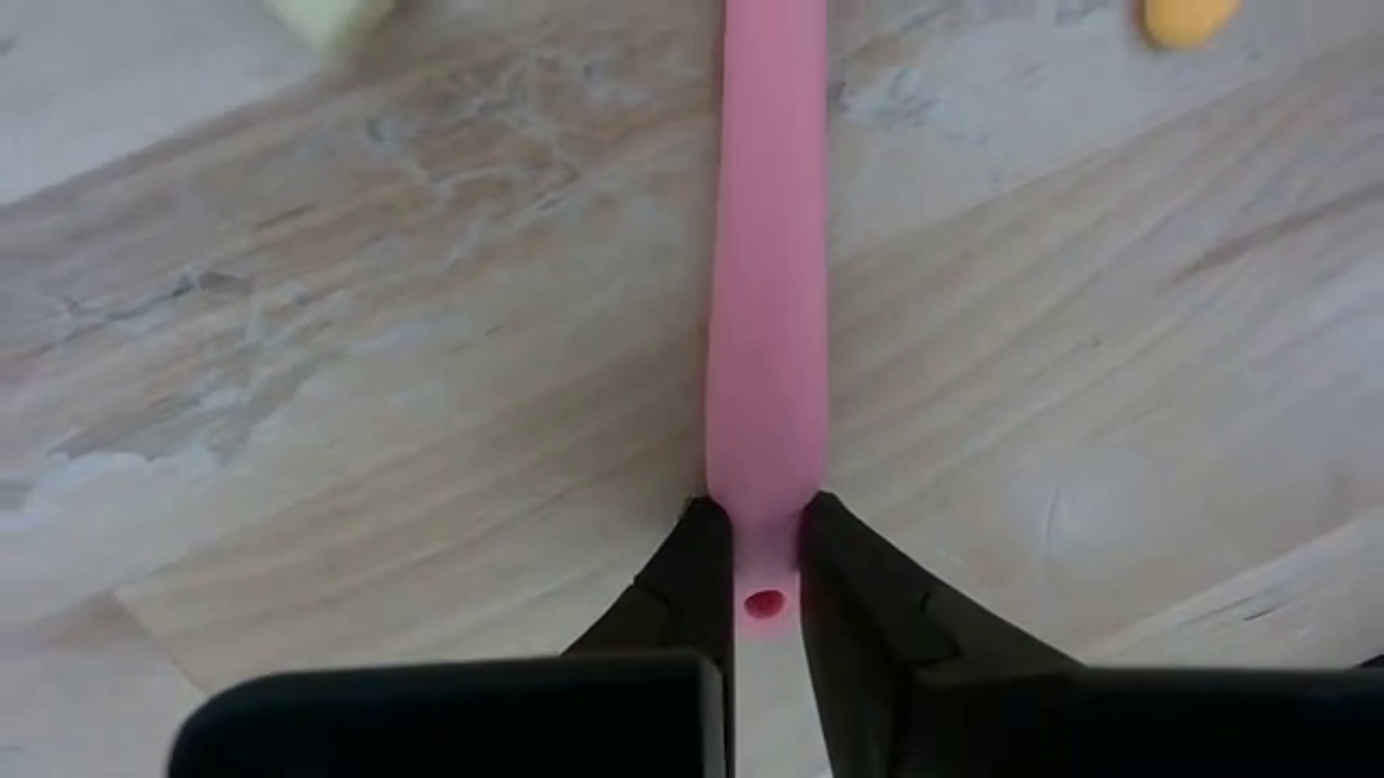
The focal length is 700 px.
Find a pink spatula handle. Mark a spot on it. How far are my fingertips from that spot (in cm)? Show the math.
Where the fingertips would meet: at (762, 519), depth ~ 11.0 cm
Pink spatula handle: at (766, 370), depth ~ 9.1 cm
Ahead = object depth - fingertip depth = 9.1 - 11.0 = -1.9 cm
Right of the fingertips ~ -0.1 cm
Down from the fingertips ~ -2.2 cm
Straight-line distance = sqrt(ahead**2 + right**2 + down**2) = sqrt((-1.9)**2 + (-0.1)**2 + (-2.2)**2) = 2.9 cm
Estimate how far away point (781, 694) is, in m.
0.12
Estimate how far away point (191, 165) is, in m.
0.07
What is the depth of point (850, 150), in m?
0.09
